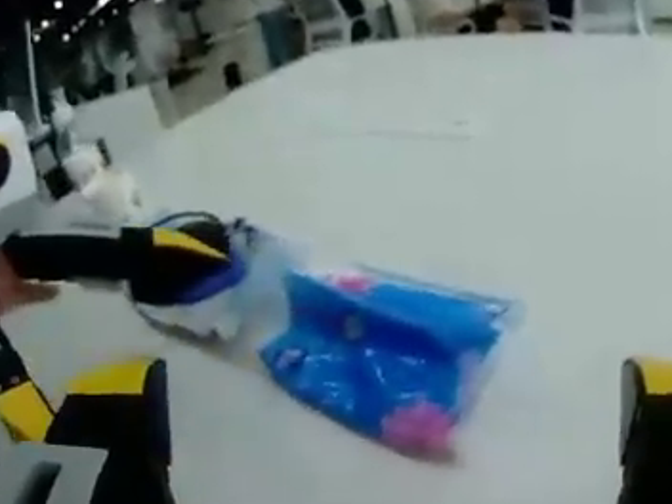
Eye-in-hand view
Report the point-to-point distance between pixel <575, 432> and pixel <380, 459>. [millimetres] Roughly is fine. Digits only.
97

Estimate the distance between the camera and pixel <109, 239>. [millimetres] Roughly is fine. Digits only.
215

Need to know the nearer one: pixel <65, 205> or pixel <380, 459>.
pixel <380, 459>

